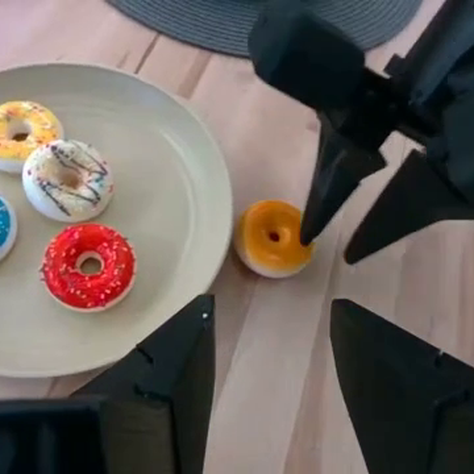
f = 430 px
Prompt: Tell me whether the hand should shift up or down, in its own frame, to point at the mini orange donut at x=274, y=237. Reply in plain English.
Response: In the tool frame, the vertical direction toward the mini orange donut at x=274, y=237 is down.

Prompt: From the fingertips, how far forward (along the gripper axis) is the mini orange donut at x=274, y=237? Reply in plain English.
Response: Depth-wise, along the approach, the mini orange donut at x=274, y=237 lies in front of the fingers by 5.9in.

